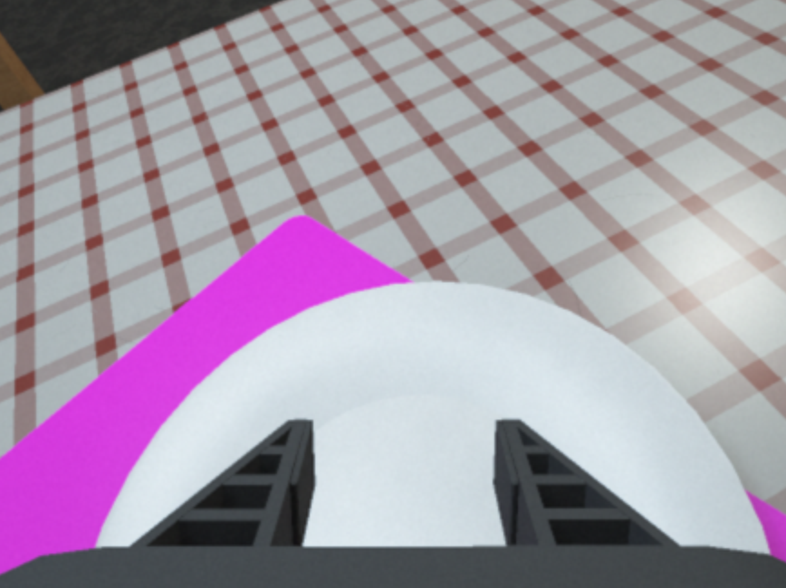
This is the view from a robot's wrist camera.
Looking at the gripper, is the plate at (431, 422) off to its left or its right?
Confirmed: right.
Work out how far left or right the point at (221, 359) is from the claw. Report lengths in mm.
Roughly 95 mm left.
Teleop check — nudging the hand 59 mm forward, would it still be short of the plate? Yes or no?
yes
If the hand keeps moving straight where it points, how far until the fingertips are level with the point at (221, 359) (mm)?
About 182 mm.
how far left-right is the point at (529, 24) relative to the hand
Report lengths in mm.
Maybe 98 mm right.
